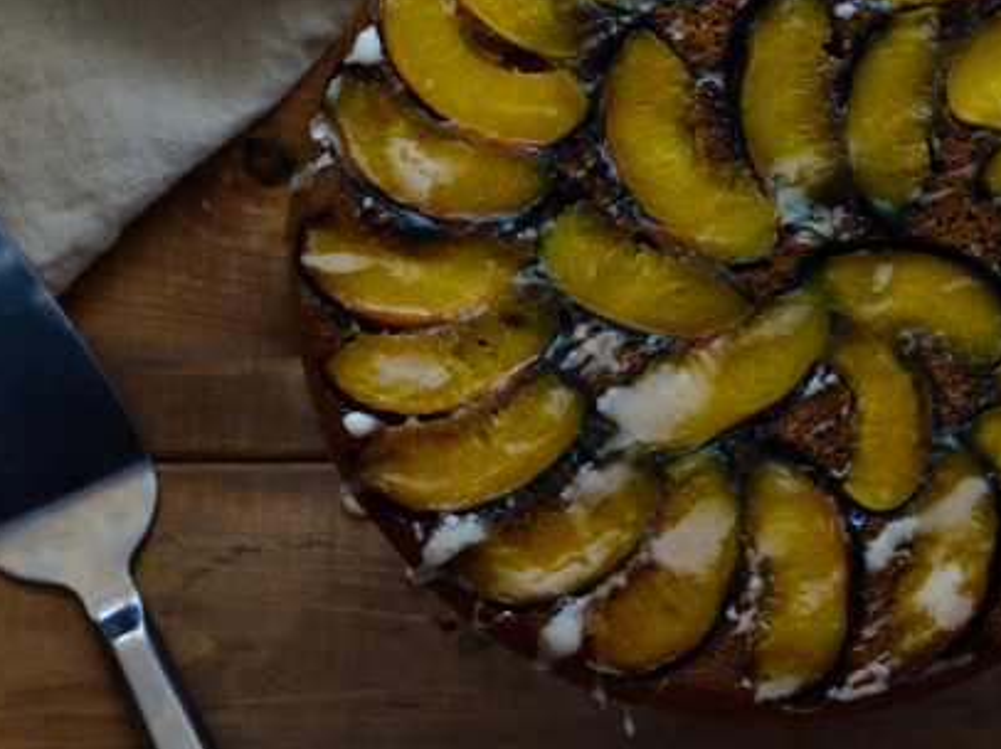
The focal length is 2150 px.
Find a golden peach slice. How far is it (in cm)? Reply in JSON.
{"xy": [795, 580], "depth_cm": 54.8}
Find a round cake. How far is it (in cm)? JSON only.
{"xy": [765, 255], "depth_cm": 55.7}
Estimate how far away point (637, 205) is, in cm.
55.8
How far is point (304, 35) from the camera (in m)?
0.679
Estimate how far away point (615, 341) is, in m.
0.556
